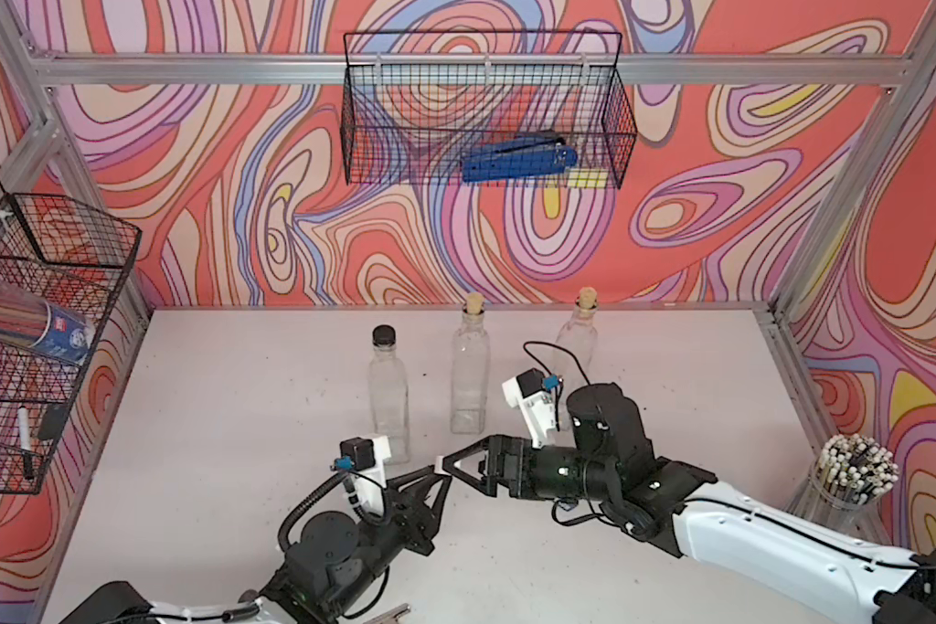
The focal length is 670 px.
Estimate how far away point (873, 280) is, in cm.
103.5
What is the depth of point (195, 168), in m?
1.049
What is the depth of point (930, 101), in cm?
90.7
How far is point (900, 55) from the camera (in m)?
0.910
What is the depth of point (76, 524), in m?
0.956
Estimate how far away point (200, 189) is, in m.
1.071
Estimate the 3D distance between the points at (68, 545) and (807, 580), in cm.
90.6
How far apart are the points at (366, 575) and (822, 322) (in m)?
0.914
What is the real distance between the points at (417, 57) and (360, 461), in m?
0.566
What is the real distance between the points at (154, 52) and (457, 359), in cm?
58.5
